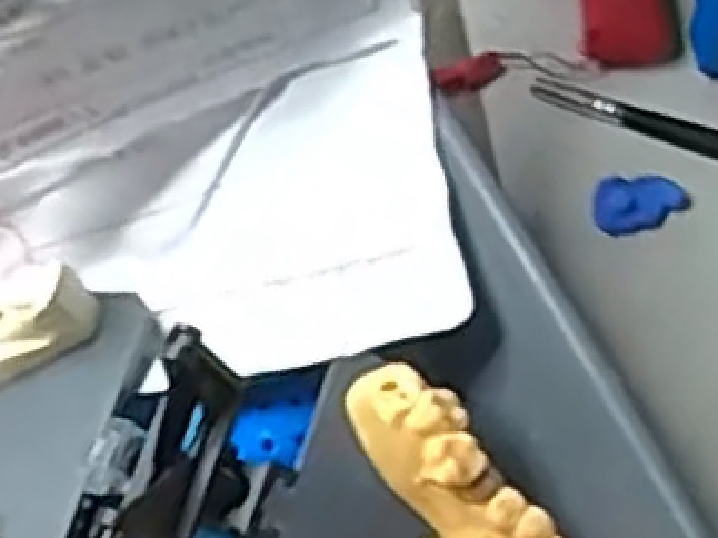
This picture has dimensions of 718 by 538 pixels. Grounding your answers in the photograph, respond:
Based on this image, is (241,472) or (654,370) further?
(654,370)

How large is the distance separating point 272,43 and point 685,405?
138 millimetres

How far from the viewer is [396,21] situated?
0.30 meters

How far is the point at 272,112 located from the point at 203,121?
0.052 ft

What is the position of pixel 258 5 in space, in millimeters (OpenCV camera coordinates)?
(-21, -55, 279)

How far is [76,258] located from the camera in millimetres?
310

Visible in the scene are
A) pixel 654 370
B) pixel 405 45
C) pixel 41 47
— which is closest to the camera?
pixel 41 47

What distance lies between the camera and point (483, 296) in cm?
28.4

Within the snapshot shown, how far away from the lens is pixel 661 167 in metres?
0.37

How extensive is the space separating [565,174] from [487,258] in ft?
0.31

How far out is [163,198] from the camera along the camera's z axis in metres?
0.31

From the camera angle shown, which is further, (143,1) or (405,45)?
(405,45)

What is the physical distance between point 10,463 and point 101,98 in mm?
78

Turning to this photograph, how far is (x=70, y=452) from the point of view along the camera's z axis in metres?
0.28

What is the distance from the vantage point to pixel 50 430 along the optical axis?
0.934ft

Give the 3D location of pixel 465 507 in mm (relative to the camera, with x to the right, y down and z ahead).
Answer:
(21, 48, 270)

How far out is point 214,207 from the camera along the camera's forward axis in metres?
0.31

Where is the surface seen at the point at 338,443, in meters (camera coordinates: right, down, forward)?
(-0.004, 0.036, 0.278)

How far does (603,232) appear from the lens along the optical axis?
0.36 metres

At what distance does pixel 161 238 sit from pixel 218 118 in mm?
31

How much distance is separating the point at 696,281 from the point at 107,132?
160 mm

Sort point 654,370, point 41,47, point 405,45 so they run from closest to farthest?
point 41,47, point 405,45, point 654,370
